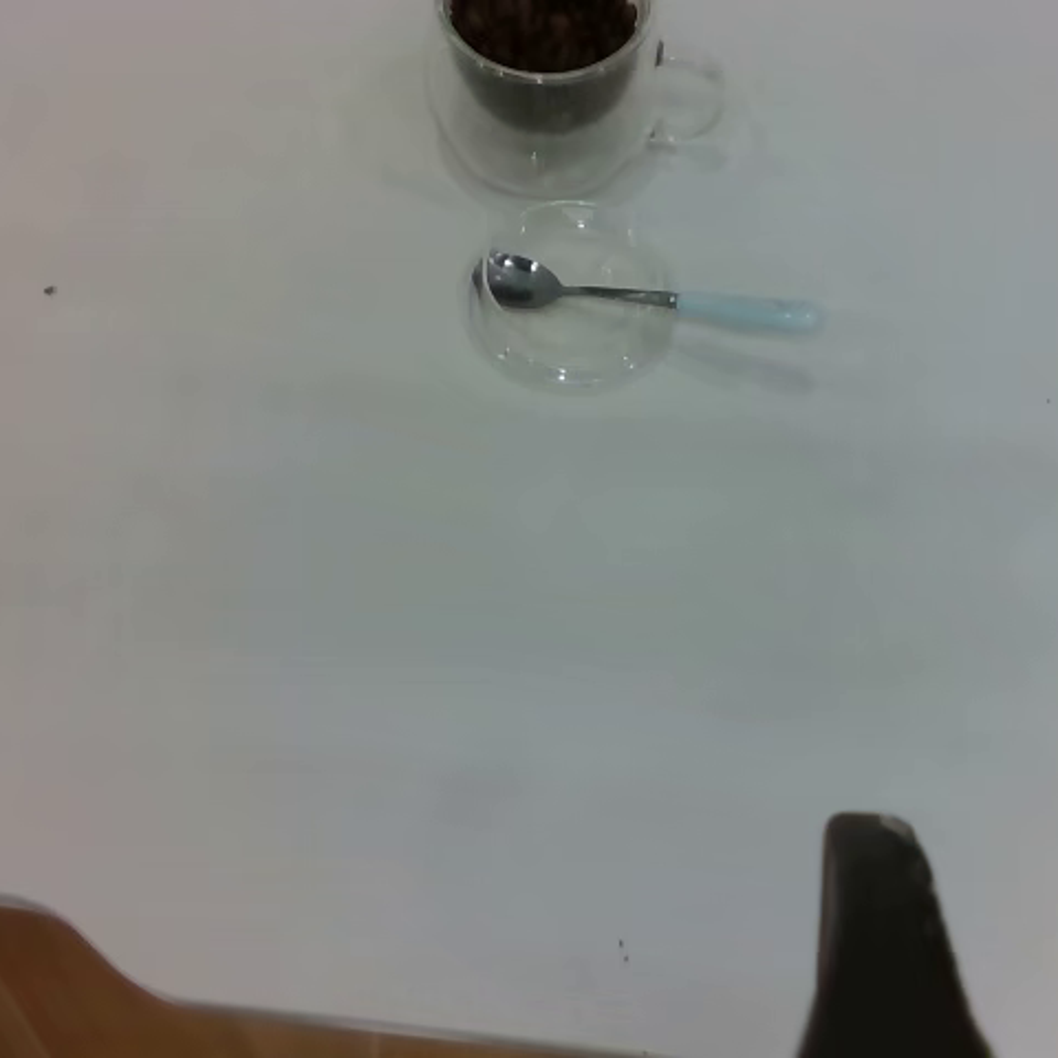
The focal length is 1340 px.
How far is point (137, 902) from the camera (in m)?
0.448
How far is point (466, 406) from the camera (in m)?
0.538
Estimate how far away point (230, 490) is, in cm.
51.6
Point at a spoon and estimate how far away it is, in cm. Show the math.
Pixel: (523, 285)
Edge pixels: (487, 277), (811, 330)
Size in pixels = √((811 - 487)² + (330 - 277)²) = 328 px
Real size ≈ 13.8 cm
Depth = focal length × real size / size in pixels = 1340 × 13.8 / 328 = 56.4 cm
